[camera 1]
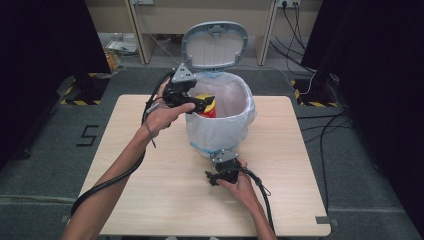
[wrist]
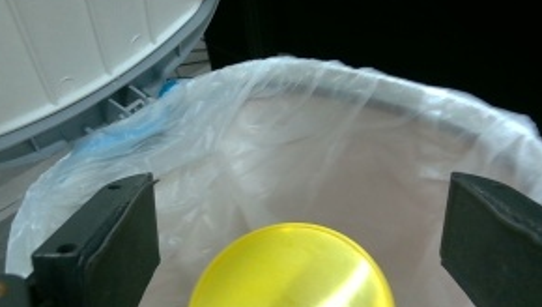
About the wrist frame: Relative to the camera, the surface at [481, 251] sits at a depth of 88 mm.
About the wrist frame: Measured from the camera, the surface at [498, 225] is 83 mm away.
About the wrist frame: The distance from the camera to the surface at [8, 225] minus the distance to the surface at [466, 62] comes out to 734 mm.
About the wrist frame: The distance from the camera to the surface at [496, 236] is 84 mm.
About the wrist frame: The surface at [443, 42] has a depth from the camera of 721 mm.
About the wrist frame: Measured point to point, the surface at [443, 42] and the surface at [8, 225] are 1536 mm apart.
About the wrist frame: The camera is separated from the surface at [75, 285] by 66 mm.
